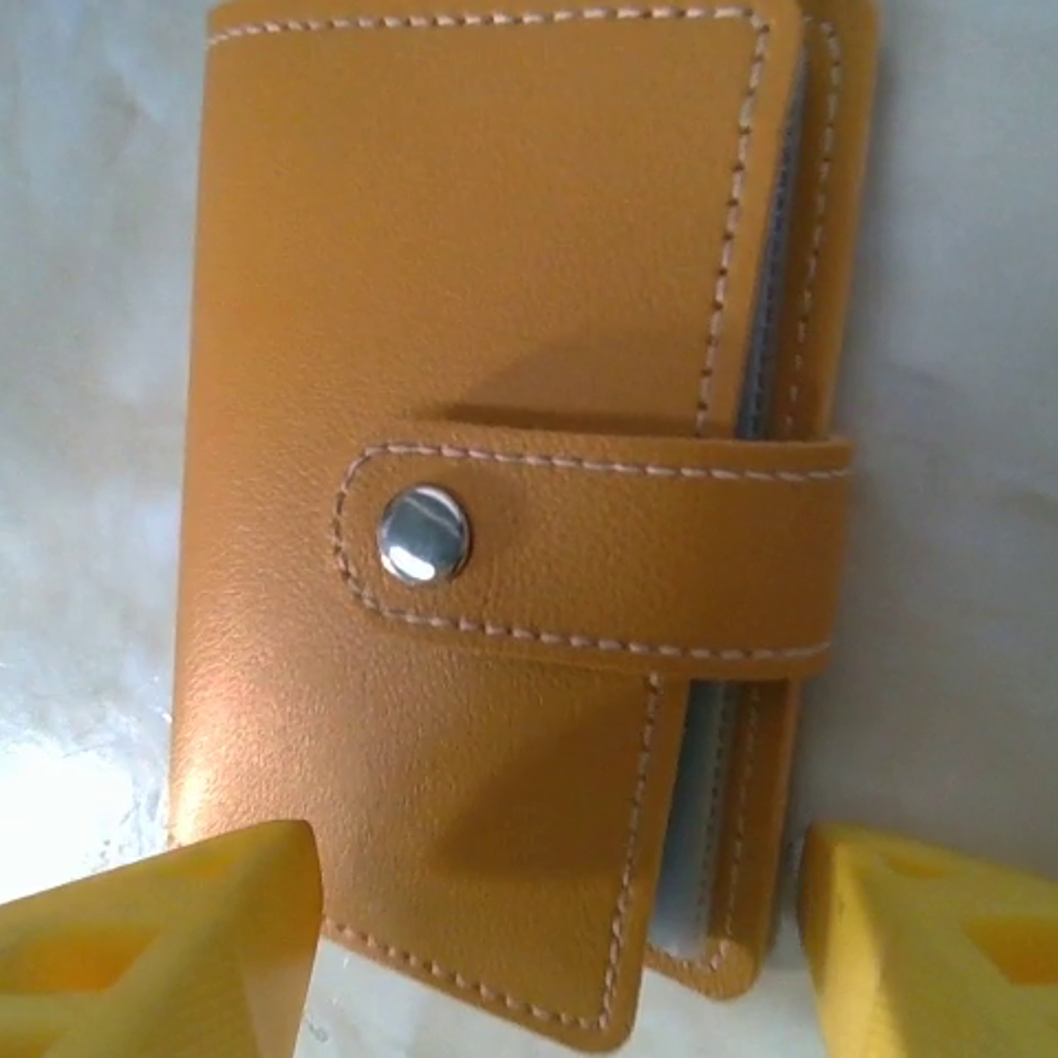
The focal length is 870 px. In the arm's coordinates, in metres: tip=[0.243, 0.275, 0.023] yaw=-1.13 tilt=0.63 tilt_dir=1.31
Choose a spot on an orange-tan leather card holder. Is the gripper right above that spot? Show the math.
Orange-tan leather card holder: at (519, 474)
Going straight down, the gripper lands at: (561, 865)
Gap right in the picture ≈ 0.003 m
Gap up in the picture ≈ 0.042 m
Picture right, in the arm's axes = (cos(yaw), sin(yaw)) = (cos(-1.13), sin(-1.13)) = (0.427, -0.904)
Picture up, in the arm's axes = (-sin(yaw), cos(yaw)) = (0.904, 0.427)
Move = gap right × picture right + gap up × picture up = 0.003 × (0.427, -0.904) + 0.042 × (0.904, 0.427) = (0.039, 0.015) m
Target = tip + move = (0.243, 0.275) + (0.039, 0.015) = (0.282, 0.290) m
Distance to move = √(0.039² + 0.015²) = 0.042 m
Lined up (within 0.02 m)? 0.042 ≥ 0.02, so no
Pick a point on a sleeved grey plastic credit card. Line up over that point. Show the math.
Sleeved grey plastic credit card: at (699, 787)
Going straight down, the gripper lands at: (561, 865)
Gap right in the picture ≈ 0.015 m
Gap up in the picture ≈ 0.010 m
Picture right, in the arm's axes = (cos(yaw), sin(yaw)) = (cos(-1.13), sin(-1.13)) = (0.427, -0.904)
Picture up, in the arm's axes = (-sin(yaw), cos(yaw)) = (0.904, 0.427)
Move = gap right × picture right + gap up × picture up = 0.015 × (0.427, -0.904) + 0.010 × (0.904, 0.427) = (0.015, -0.009) m
Target = tip + move = (0.243, 0.275) + (0.015, -0.009) = (0.258, 0.266) m
Distance to move = √(0.015² + (-0.009)²) = 0.017 m
Lined up before moving (within 0.02 m)? 0.017 < 0.02, so yes
